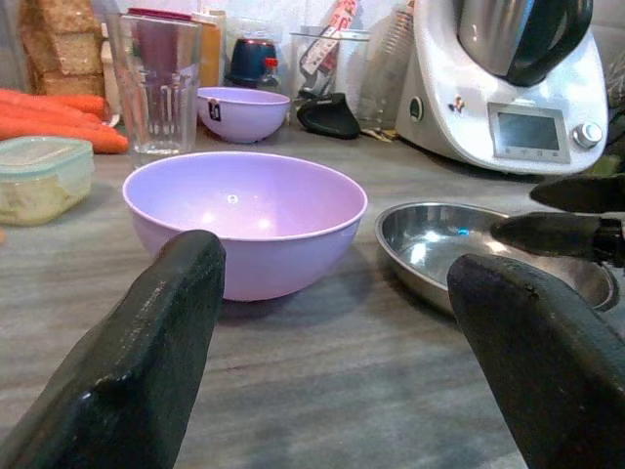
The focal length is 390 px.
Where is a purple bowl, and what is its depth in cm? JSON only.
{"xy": [243, 219], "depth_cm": 28.9}
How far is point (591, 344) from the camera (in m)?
0.060
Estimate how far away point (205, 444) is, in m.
0.153
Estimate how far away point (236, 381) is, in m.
0.182
